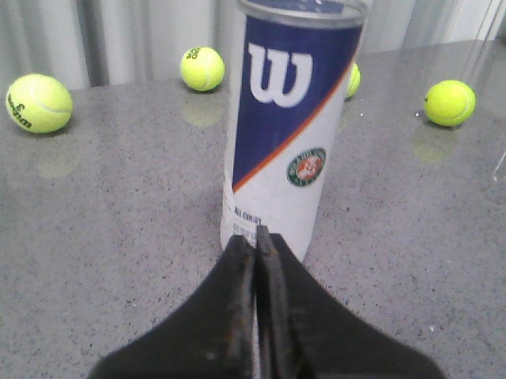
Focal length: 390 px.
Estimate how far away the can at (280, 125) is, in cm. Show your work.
True size: about 6.6 cm
Endpoints: (228, 122), (336, 130)
Size in pixels = sqrt((336 - 228)^2 + (130 - 122)^2) = 108 px
Depth = focal length * true size / size in pixels = 390 * 6.6 / 108 = 23.8 cm
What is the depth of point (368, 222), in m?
0.37
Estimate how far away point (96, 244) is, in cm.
32.4
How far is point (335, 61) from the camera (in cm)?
20.1
